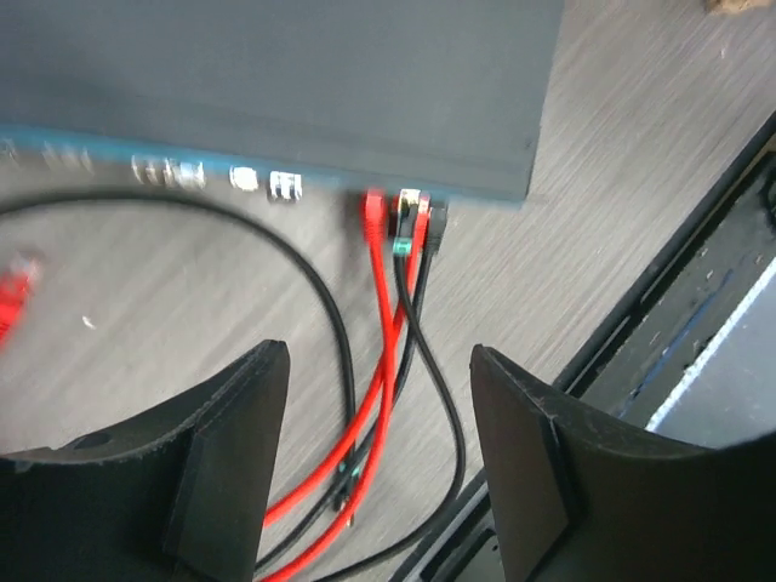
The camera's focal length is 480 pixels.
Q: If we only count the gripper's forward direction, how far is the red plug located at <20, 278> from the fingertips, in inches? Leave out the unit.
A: 2
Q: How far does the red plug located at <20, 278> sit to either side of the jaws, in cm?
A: left 16
